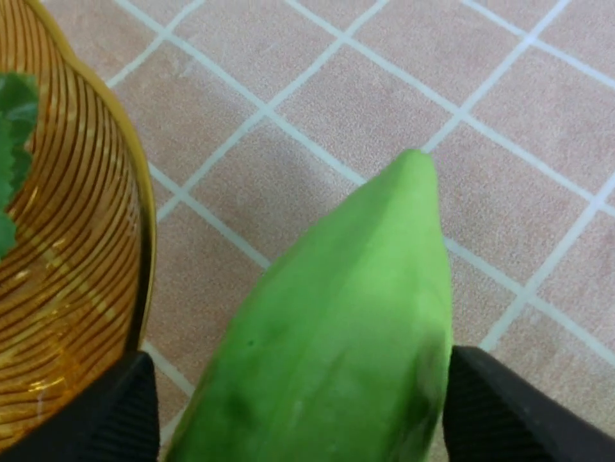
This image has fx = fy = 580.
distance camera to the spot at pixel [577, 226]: 0.169 m
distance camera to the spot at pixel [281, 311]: 0.111 m
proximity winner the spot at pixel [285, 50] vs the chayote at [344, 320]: The chayote at [344, 320]
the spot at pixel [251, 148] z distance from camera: 0.180 m
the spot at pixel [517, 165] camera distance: 0.178 m
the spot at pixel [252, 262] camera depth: 0.164 m
